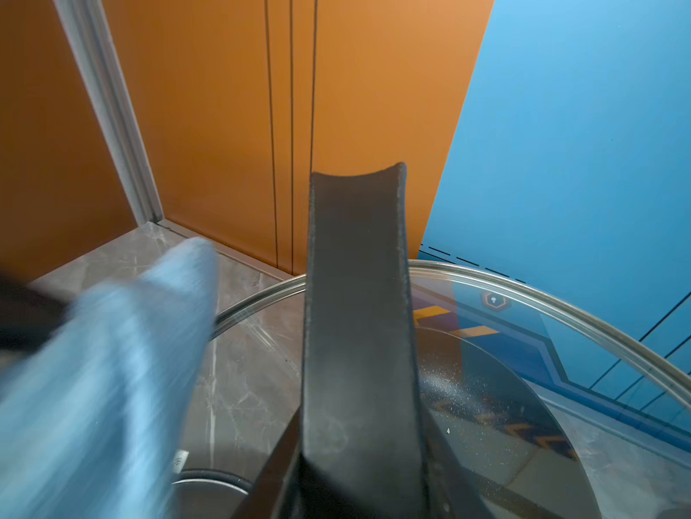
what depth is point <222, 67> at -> Relative to the camera, point <222, 67> sits at a depth of 44.9 centimeters.
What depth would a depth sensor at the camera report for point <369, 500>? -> The range from the camera to point <369, 500> is 6.5 centimeters.
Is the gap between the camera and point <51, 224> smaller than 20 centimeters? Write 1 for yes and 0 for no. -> 0
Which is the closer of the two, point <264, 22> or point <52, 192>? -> Of the two, point <264, 22> and point <52, 192>, the one nearest the camera is point <264, 22>.
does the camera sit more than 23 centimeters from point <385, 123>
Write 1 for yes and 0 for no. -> 1
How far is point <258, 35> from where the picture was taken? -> The picture puts point <258, 35> at a depth of 40.0 centimeters.
